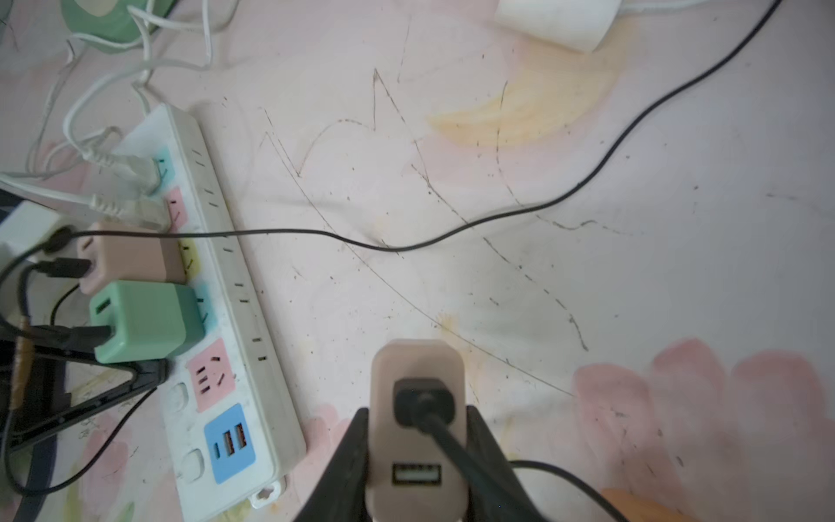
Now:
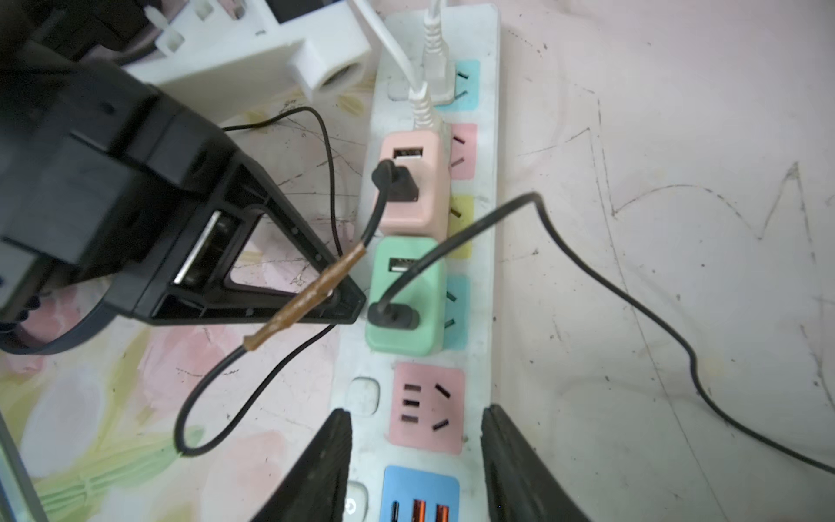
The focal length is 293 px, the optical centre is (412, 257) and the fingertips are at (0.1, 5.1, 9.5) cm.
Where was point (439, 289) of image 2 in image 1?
[121, 304]
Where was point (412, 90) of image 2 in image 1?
[90, 206]
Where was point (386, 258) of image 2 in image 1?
[93, 309]
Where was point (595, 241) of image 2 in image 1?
[295, 198]
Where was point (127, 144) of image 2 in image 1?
out of view
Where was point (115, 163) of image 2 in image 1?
out of view
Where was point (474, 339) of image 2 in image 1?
[220, 314]
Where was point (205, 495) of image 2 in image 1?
out of view
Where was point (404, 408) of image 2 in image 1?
[200, 385]
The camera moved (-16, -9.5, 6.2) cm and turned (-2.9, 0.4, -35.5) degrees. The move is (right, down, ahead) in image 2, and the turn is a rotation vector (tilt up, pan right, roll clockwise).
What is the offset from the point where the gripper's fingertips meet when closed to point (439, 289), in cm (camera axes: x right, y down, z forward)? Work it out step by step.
Match in image 1: (121, 304)
Lens distortion: small
Without the rotation = (121, 304) rotated by (2.9, -0.4, 35.5) degrees = (146, 110)
Disparity in x = 146 - 439 = -293 px
Pixels from centre = 146 - 412 = -266 px
Depth = (focal length * move right - pixels from centre * move ahead) / disparity = (293 * (-16) - (-266) * 6.2) / (-293) = (-4688 - (-1649.2)) / (-293) = -3038.8 / (-293) = 10.4 cm
Right of the camera = (x - centre x) * depth / focal length = (439 - 412) * 10.4 / 293 = 1.0 cm
Down from the camera = (y - centre y) * depth / focal length = (289 - 257) * 10.4 / 293 = 1.1 cm
Offset = (right, down, depth) - fingertips = (1.0, 1.1, 10.4) - (0.1, 5.1, 9.5) = (0.9, -4.0, 0.9) cm
Would closing now pinch that exact spot? no
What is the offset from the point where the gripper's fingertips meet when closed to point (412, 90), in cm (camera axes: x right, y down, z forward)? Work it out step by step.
Match in image 1: (90, 206)
Lens distortion: small
Without the rotation = (90, 206) rotated by (2.9, -0.4, 35.5) degrees = (174, 6)
Disparity in x = 174 - 412 = -238 px
Pixels from centre = 174 - 412 = -238 px
Depth = (focal length * move right - pixels from centre * move ahead) / disparity = (293 * (-16) - (-238) * 6.2) / (-238) = (-4688 - (-1475.6)) / (-238) = -3212.4 / (-238) = 13.5 cm
Right of the camera ≈ 0.0 cm
Down from the camera ≈ -7.2 cm
Offset = (right, down, depth) - fingertips = (0.0, -7.2, 13.5) - (0.1, 5.1, 9.5) = (-0.1, -12.3, 4.0) cm
Would closing now pinch that exact spot? no
